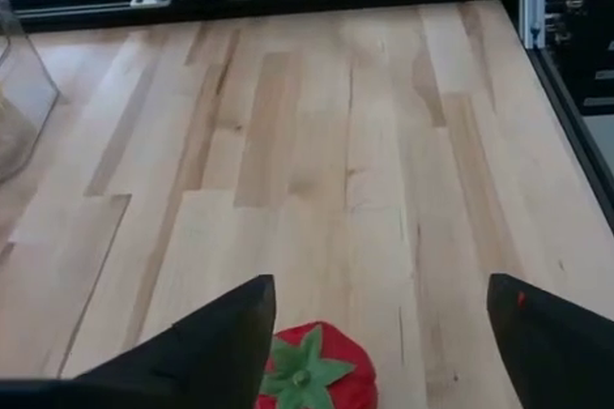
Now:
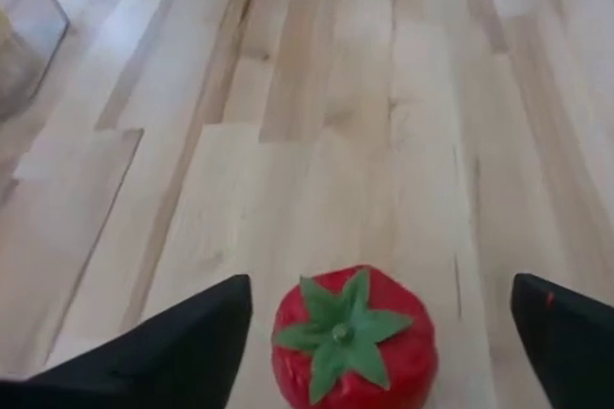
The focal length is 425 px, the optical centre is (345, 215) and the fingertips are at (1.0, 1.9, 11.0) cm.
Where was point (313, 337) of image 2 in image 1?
[278, 382]
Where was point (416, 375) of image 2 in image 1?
out of view
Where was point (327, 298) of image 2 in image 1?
[288, 351]
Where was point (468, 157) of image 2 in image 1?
[411, 220]
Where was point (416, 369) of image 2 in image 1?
[354, 406]
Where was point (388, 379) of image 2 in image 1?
out of view
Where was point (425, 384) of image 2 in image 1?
out of view
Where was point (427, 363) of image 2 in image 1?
[367, 401]
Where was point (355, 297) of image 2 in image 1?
[311, 349]
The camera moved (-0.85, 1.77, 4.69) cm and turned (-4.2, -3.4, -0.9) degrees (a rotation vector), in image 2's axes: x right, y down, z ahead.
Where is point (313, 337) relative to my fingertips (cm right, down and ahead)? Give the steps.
Match in image 1: (278, 382)
Lens distortion: small, but the point shifts too little to triangulate reliably
Depth by eye ≈ 14.6 cm
Right of the camera = (x − centre x) × depth / focal length = (313 − 345) × 14.6 / 425 = -1.1 cm
Down from the camera = (y − centre y) × depth / focal length = (337 − 215) × 14.6 / 425 = 4.2 cm
From the fingertips = (right, down, depth) − fingertips = (-1.1, 4.2, 14.6) − (1.0, 1.9, 11.0) = (-2.1, 2.3, 3.6) cm
Is that point where the fingertips would close? no
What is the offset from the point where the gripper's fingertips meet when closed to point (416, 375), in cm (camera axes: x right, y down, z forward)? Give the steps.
Match in image 1: out of view, so can't triangulate
Depth by eye ≈ 14.3 cm
Right of the camera = (x − centre x) × depth / focal length = (416 − 345) × 14.3 / 425 = 2.4 cm
Down from the camera = (y − centre y) × depth / focal length = (375 − 215) × 14.3 / 425 = 5.4 cm
From the fingertips = (right, down, depth) − fingertips = (2.4, 5.4, 14.3) − (1.0, 1.9, 11.0) = (1.4, 3.5, 3.3) cm
Is that point where the fingertips would close? no
